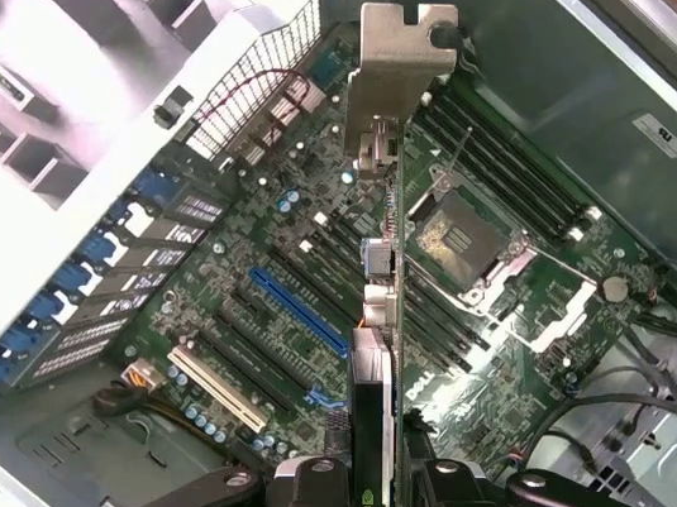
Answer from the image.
<question>Which is further off, pixel x=4, y=407 or the CPU socket at x=475, y=238? Use a full sentence.</question>
<answer>Between the CPU socket at x=475, y=238 and pixel x=4, y=407, the one that lies farther from the camera is the CPU socket at x=475, y=238.</answer>
<question>Is pixel x=214, y=505 or is pixel x=1, y=115 the farther one from the camera? Use a full sentence.</question>
<answer>Ranking pixel x=214, y=505 and pixel x=1, y=115 by depth, the farther comes out as pixel x=1, y=115.</answer>
<question>Tell me if pixel x=596, y=417 is nearer to the camera than 20 cm. Write 1 for yes and 0 for no.</question>
<answer>0</answer>
<question>Which of pixel x=173, y=330 or pixel x=606, y=67 is the shorter distance from the camera? Use a full sentence.</question>
<answer>Comparing pixel x=173, y=330 and pixel x=606, y=67, the smaller distance from the camera belongs to pixel x=606, y=67.</answer>
<question>Looking at this photo, what's the depth of pixel x=124, y=233? Use cm. No need to be exact. Use a full sentence.</question>
<answer>Seen from the camera, pixel x=124, y=233 lies at a depth of 26 cm.</answer>
